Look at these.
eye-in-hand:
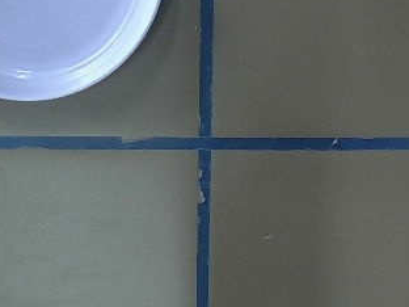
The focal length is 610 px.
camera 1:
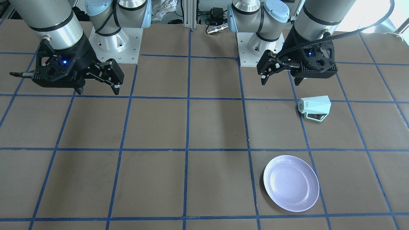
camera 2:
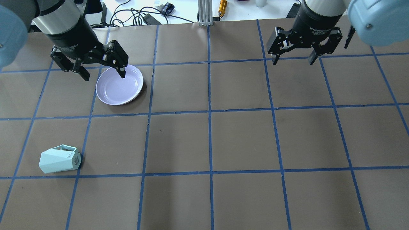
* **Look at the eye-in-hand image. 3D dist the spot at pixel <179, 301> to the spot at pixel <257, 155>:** 134 millimeters
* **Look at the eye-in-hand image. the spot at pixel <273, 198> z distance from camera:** 484 millimeters
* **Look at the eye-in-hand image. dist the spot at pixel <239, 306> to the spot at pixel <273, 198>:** 93 millimeters
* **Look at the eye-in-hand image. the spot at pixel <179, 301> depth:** 486 millimeters
